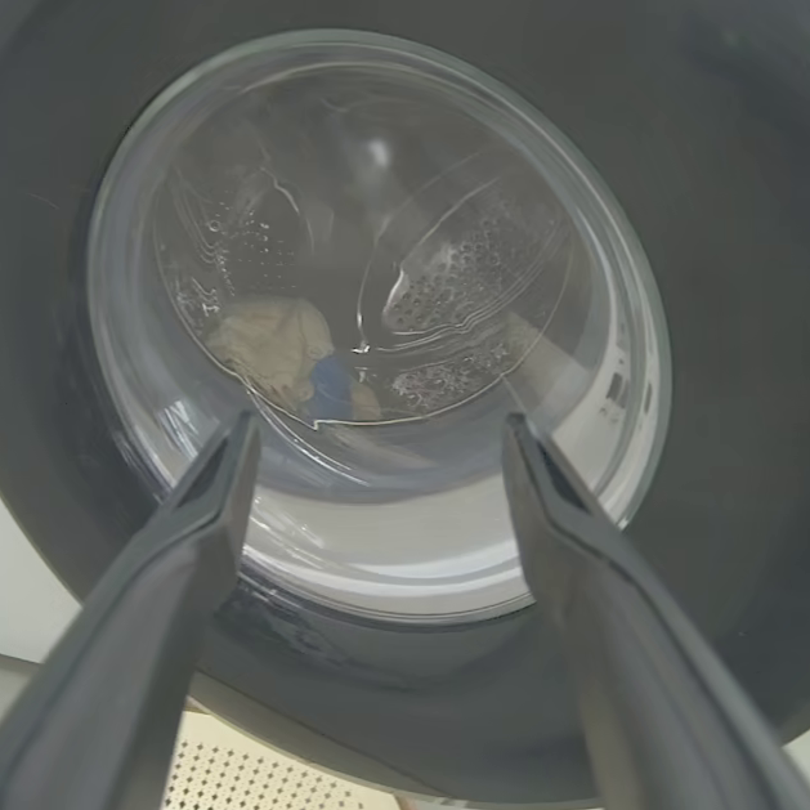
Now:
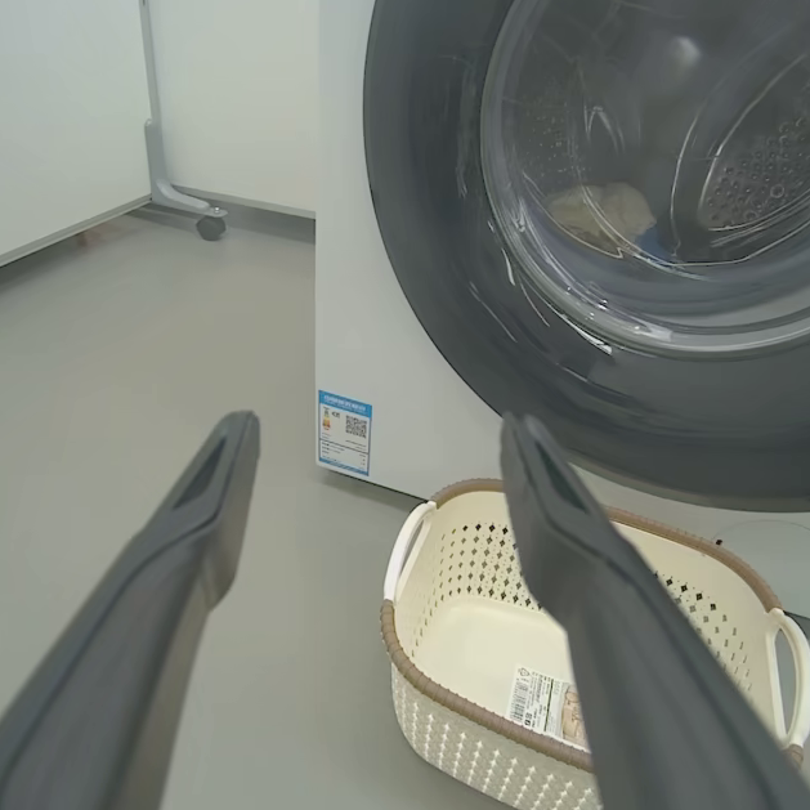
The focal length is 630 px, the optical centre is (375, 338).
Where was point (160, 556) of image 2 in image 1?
on the gripper
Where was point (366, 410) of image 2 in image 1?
out of view
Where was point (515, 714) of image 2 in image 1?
out of view
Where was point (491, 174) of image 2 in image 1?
[124, 328]
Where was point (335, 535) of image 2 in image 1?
out of view
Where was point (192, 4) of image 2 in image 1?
out of view
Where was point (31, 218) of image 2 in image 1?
out of view
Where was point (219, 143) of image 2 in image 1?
out of view
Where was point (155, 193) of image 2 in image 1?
out of view
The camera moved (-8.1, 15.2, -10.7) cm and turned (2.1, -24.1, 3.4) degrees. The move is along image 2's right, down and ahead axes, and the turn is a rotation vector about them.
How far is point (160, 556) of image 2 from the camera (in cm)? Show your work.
Match in image 1: it moves with the camera, so can't triangulate
Depth by eye ≈ 7.6 cm
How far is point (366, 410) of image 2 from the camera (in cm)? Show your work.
Match in image 1: out of view, so can't triangulate
Depth by eye ≈ 70.4 cm
